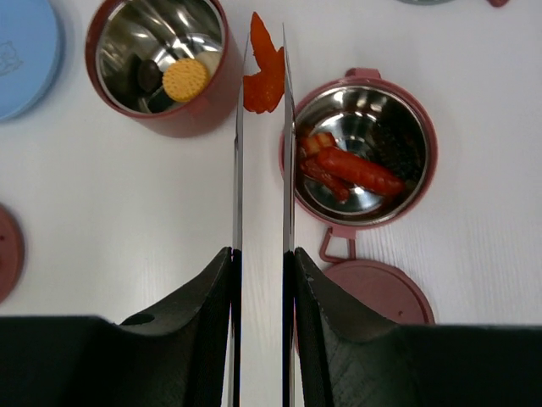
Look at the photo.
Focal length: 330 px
What's the camera depth reading for the spot at column 122, row 192?
0.403 meters
Give me the depth of the spot at column 133, row 260.
0.394 meters
Need to know the nearer one: the spot at column 390, row 144 or the spot at column 58, row 337.
the spot at column 58, row 337
